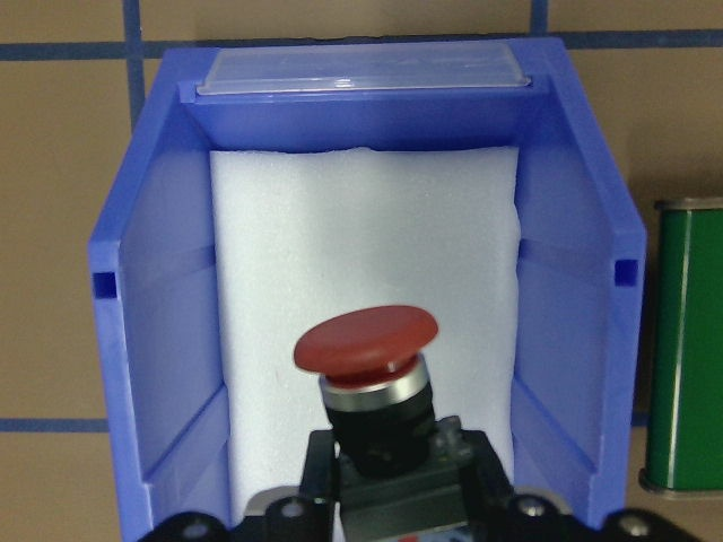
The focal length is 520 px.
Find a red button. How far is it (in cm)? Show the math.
Position in the image: (369, 344)
Opposite edges: (294, 360), (436, 333)
Size in the image = √((436 − 294)² + (360 − 333)²) = 145 px
Actual size ≈ 3.9 cm
Distance = focal length × actual size / size in the image = 520 × 3.9 / 145 = 14.0 cm
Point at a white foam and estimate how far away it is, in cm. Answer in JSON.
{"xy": [330, 234], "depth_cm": 29.5}
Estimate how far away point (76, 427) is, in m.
0.34
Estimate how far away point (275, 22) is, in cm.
30.8
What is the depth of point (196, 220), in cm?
26.9
